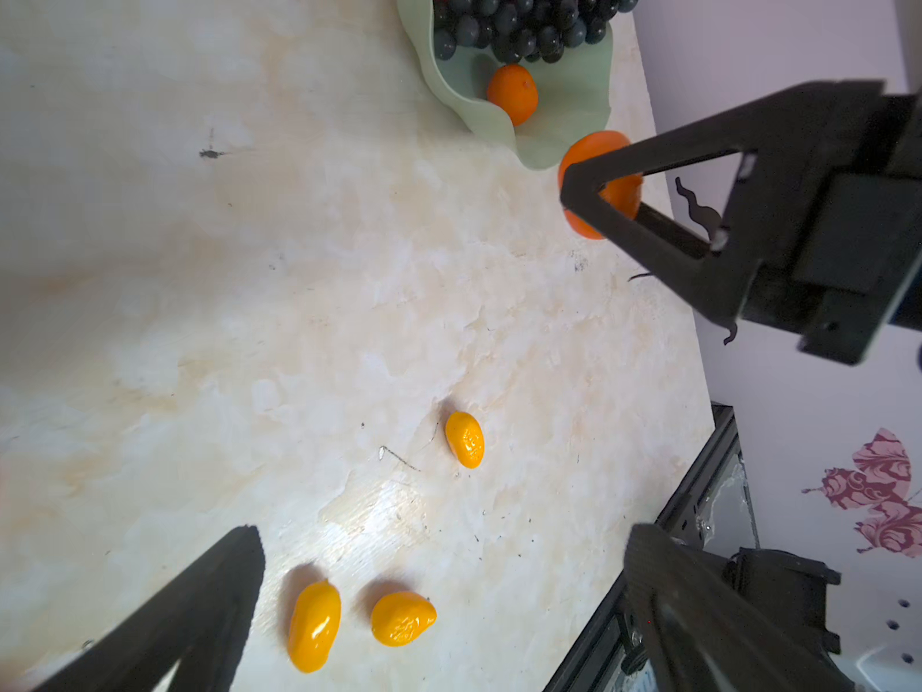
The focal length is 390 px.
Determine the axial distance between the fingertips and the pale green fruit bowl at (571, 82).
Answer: about 32.4 centimeters
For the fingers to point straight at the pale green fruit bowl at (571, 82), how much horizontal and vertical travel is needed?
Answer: 11.7 centimeters right and 11.5 centimeters up
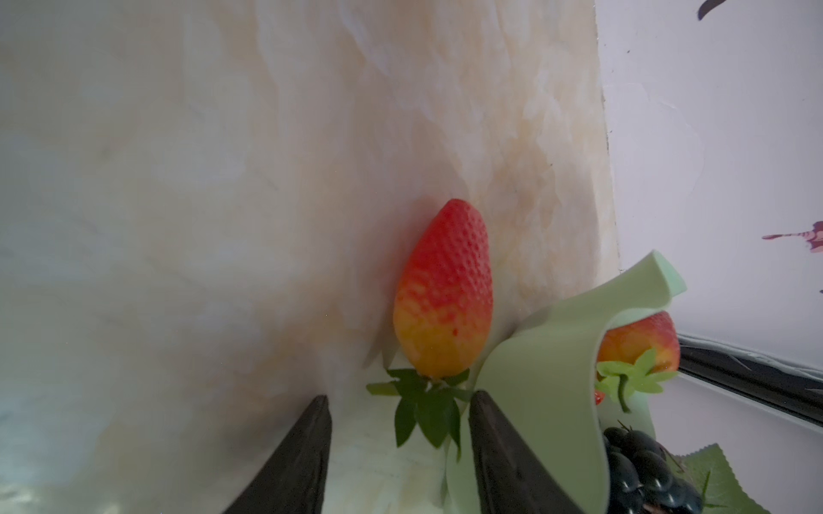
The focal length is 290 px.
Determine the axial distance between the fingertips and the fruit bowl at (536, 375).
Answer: about 1.6 centimeters
